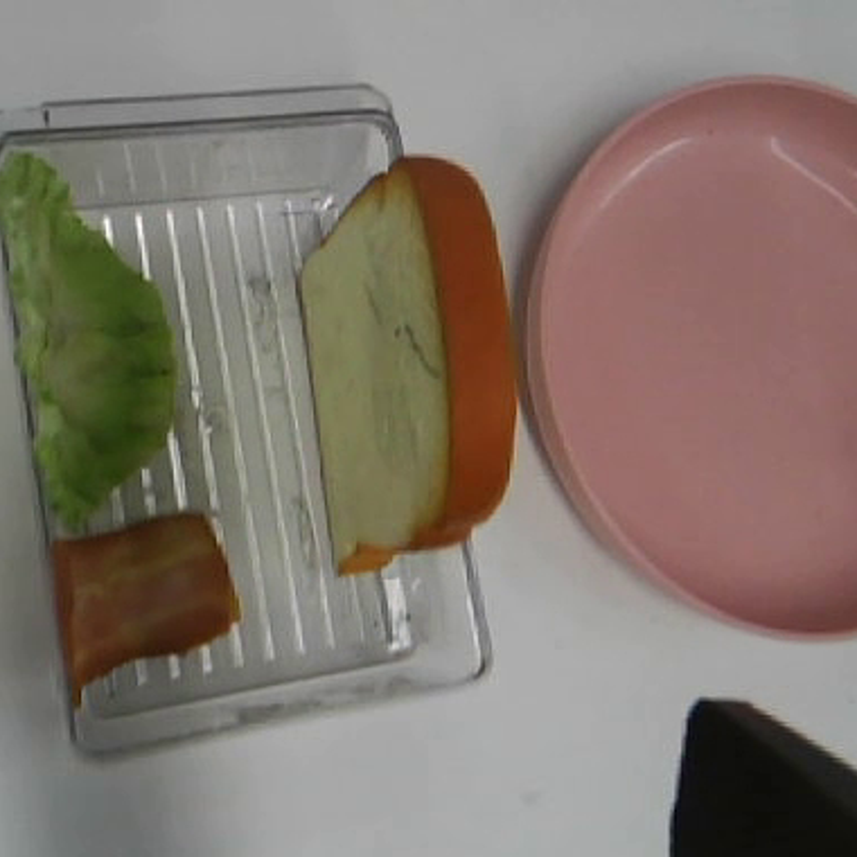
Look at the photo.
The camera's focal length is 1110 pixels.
L/R offset to the plate at [767, 298] ... 7.8 in to the right
lateral gap to the lettuce ... 2.3 in to the left
gripper advance to level with the plate at [767, 298] ... 13.3 in
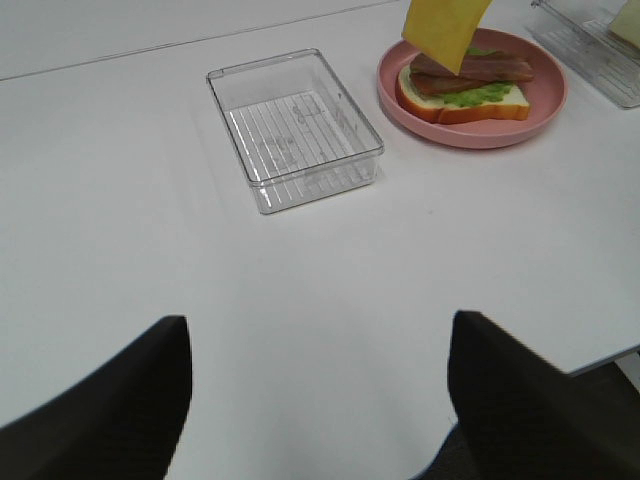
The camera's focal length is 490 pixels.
L/R offset to the yellow cheese square at [441, 27] ... 5.0 in to the right
gripper advance to level with the yellow cheese square at [441, 27] ... 16.7 in
